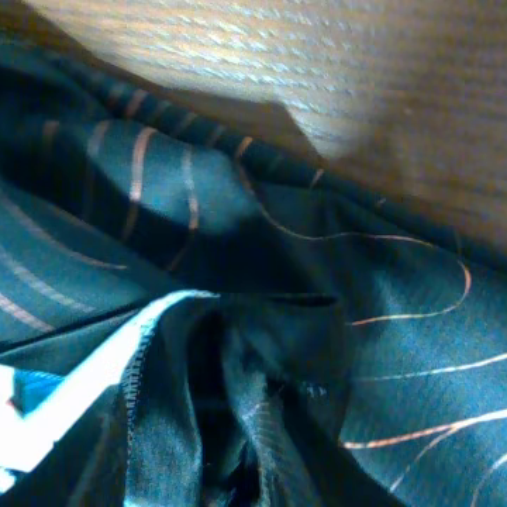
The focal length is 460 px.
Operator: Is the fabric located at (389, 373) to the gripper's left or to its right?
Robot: Right, judging by the image.
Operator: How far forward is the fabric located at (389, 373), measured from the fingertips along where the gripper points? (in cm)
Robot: 1.6 cm ahead.
